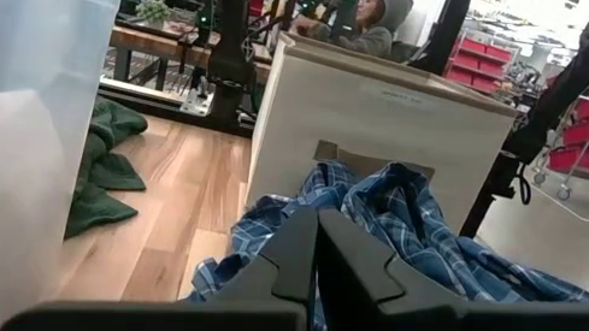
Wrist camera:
Pixel (x=394, y=273) vs pixel (x=247, y=136): is the first one farther from the camera? Reply YES or NO. Answer: NO
Depth order question: does pixel (x=298, y=220) come after pixel (x=216, y=318) going away from the camera? Reply YES or NO. Answer: YES
Quick one: depth of pixel (x=479, y=329)? Answer: 1.4 inches
Does the camera see pixel (x=375, y=285) at a greater distance than pixel (x=222, y=63)? Reply YES or NO. Answer: NO
Let me check the distance from pixel (x=247, y=136) to pixel (x=375, y=285). Answer: 27.6 inches
dist pixel (x=216, y=318) to pixel (x=479, y=329)? Answer: 0.9 inches
